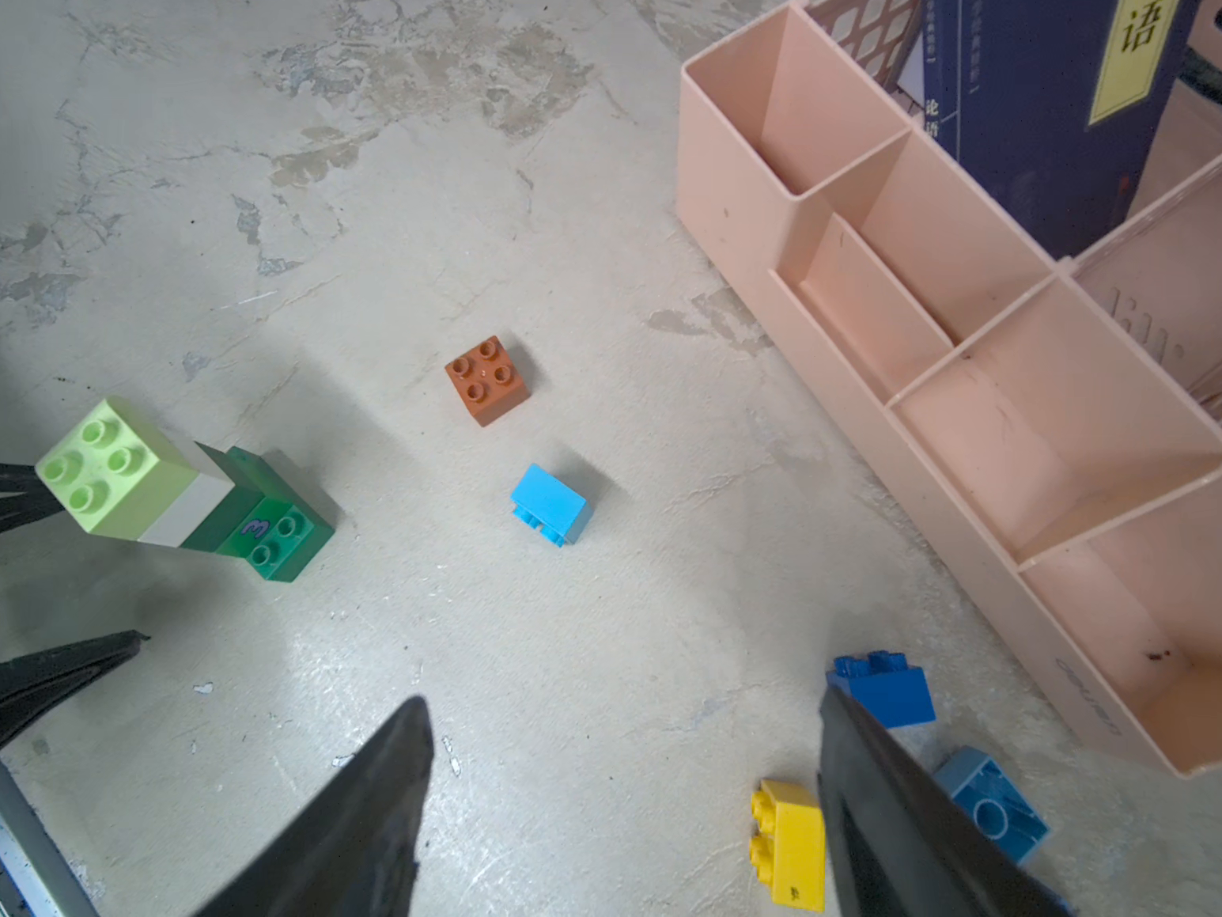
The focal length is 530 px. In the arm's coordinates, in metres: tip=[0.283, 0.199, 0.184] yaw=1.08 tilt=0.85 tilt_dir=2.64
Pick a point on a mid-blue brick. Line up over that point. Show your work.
Mid-blue brick: pixel (553, 509)
Going straight down, the gripper lands at: (623, 696)
Gap right in the image ≈ -0.033 m
Gap up in the image ≈ 0.074 m
Image right, in the arm's axes = (cos(yaw), sin(yaw)) = (cos(1.08), sin(1.08)) = (0.471, 0.882)
Image up, in the arm's axes = (-sin(yaw), cos(yaw)) = (-0.882, 0.471)
Move = gap right * image right + gap up * image up = -0.033 * (0.471, 0.882) + 0.074 * (-0.882, 0.471) = (-0.081, 0.006) m
Goal = tip + move = (0.283, 0.199) + (-0.081, 0.006) = (0.202, 0.205) m
Length of the move = sqrt((-0.081)^2 + 0.006^2) = 0.081 m
Already lined up (within 0.02 m)? 0.081 >= 0.02, so no
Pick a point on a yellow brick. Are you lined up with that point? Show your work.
Yellow brick: pixel (785, 809)
Going straight down, the gripper lands at: (623, 696)
Gap right in the image ≈ 0.065 m
Gap up in the image ≈ -0.036 m
Image right, in the arm's axes = (cos(yaw), sin(yaw)) = (cos(1.08), sin(1.08)) = (0.471, 0.882)
Image up, in the arm's axes = (-sin(yaw), cos(yaw)) = (-0.882, 0.471)
Move = gap right * image right + gap up * image up = 0.065 * (0.471, 0.882) + (-0.036) * (-0.882, 0.471) = (0.062, 0.040) m
Goal = tip + move = (0.283, 0.199) + (0.062, 0.040) = (0.345, 0.239) m
Length of the move = sqrt(0.062^2 + 0.040^2) = 0.074 m
Lined up (within 0.02 m)? 0.074 >= 0.02, so no
